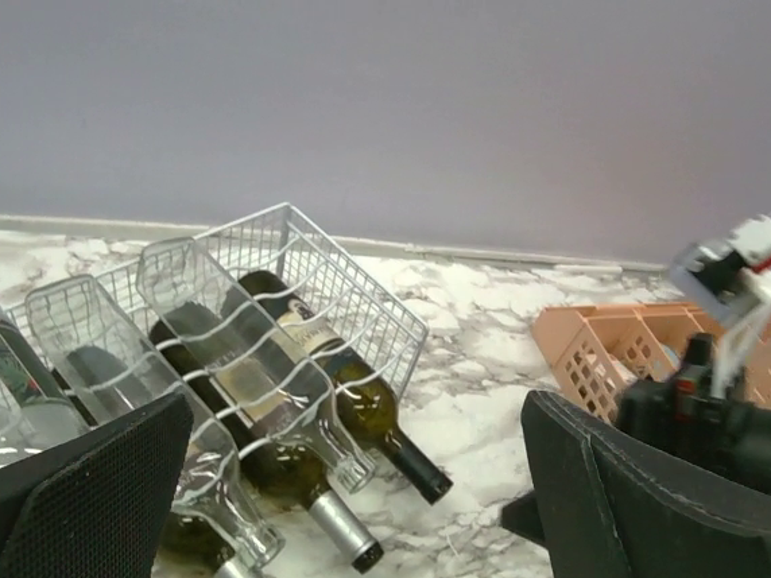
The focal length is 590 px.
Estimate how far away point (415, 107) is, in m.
0.68
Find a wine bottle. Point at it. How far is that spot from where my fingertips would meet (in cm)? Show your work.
Where the fingertips would meet: pixel (355, 404), depth: about 14.9 cm
Wine bottle: pixel (364, 403), depth: about 54.1 cm
Ahead = object depth - fingertip depth = 54.1 - 14.9 = 39.2 cm
Right of the fingertips: about -1.1 cm
Down from the fingertips: about 4.9 cm
Total distance = sqrt(ahead^2 + right^2 + down^2) = sqrt(39.2^2 + (-1.1)^2 + 4.9^2) = 39.5 cm
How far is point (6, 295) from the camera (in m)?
0.61
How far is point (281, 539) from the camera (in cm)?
37.5
